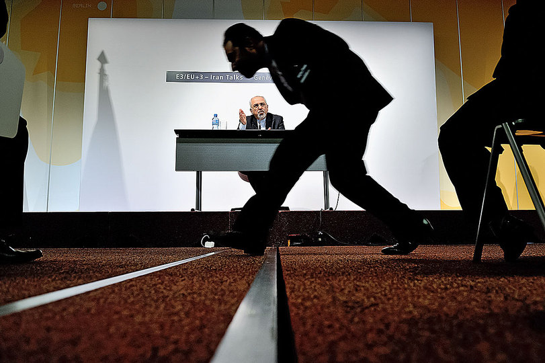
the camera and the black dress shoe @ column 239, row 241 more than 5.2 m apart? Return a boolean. False
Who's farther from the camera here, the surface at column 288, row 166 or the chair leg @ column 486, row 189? When the surface at column 288, row 166 and the chair leg @ column 486, row 189 are compared by camera distance, the farther is the surface at column 288, row 166.
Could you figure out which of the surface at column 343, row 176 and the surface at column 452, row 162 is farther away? Of the two, the surface at column 343, row 176 and the surface at column 452, row 162, the farther is the surface at column 343, row 176.
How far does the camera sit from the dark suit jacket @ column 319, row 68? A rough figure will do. Along the camera's viewing axis, the dark suit jacket @ column 319, row 68 is 2.8 m out.
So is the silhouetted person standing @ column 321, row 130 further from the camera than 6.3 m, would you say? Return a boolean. False
